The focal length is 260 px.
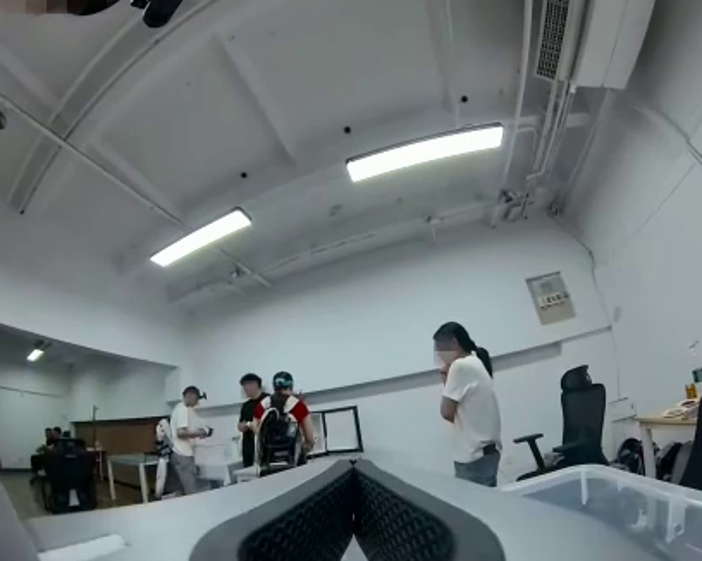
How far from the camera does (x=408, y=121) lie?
85.40 inches

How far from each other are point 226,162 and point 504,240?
3043 millimetres

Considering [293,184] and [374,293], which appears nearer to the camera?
[293,184]

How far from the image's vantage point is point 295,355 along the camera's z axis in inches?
117.82

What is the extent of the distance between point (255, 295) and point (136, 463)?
3.067 m

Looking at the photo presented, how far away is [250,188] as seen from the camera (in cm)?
241.8

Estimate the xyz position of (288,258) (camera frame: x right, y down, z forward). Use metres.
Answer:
(-0.748, -0.266, 3.093)

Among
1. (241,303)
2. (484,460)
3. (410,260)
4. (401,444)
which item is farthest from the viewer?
(241,303)

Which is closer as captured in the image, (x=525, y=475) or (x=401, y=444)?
(x=525, y=475)

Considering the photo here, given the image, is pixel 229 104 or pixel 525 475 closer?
pixel 525 475

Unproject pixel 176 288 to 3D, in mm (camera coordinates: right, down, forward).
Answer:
(-2655, 40, 3564)

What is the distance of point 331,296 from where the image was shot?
3158 mm

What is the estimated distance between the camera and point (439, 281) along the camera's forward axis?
111.71 inches

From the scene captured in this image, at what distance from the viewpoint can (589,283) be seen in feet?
7.501

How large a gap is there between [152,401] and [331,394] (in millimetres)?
3230

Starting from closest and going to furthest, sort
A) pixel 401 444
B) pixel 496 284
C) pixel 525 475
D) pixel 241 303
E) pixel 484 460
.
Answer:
pixel 484 460, pixel 525 475, pixel 401 444, pixel 496 284, pixel 241 303

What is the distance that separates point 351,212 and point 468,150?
58.18 inches

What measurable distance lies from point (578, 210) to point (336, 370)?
3357 millimetres

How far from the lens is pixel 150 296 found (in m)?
3.234

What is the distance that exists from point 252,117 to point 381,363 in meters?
2.611

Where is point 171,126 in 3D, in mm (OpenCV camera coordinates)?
(-1479, -1342, 1836)

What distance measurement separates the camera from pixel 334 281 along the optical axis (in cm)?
323.0

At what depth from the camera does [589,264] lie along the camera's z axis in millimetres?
2363
